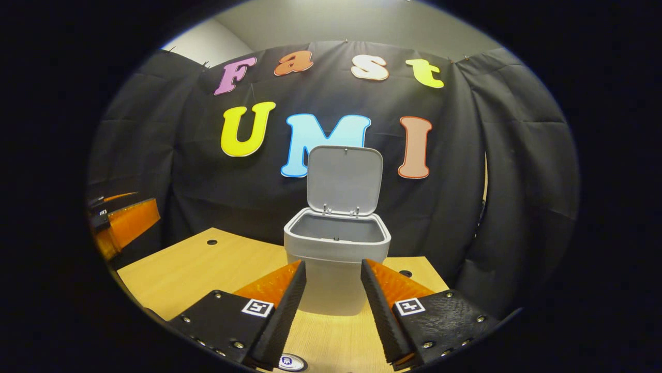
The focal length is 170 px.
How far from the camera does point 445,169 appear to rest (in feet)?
1.991

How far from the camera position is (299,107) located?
2.013 feet

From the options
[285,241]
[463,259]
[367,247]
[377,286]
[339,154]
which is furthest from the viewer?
[463,259]

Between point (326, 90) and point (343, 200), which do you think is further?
point (326, 90)

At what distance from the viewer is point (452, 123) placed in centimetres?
55.8

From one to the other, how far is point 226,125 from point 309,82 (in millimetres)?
466

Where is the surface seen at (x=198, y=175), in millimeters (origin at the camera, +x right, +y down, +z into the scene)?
(-747, -97, 681)

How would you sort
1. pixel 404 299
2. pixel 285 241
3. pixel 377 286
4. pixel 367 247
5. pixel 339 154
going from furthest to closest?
1. pixel 339 154
2. pixel 285 241
3. pixel 367 247
4. pixel 377 286
5. pixel 404 299

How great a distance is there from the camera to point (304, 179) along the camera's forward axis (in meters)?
0.650

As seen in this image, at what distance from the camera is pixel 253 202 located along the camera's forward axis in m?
0.687

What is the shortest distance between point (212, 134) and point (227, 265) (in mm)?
717

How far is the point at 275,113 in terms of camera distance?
2.044 feet

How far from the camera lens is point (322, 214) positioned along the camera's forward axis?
442 millimetres

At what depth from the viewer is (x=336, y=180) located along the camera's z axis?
0.421 m

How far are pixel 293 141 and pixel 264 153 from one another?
0.146 m

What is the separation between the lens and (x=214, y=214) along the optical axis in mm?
715

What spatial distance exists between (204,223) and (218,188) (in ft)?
0.933

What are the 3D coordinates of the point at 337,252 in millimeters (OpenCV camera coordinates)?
(7, 115, 256)

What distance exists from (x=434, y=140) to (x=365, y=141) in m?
0.322

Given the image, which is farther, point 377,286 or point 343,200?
point 343,200

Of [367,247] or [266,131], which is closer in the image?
[367,247]

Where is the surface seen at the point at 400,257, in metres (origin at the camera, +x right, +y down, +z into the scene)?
(0.316, 0.350, 0.669)
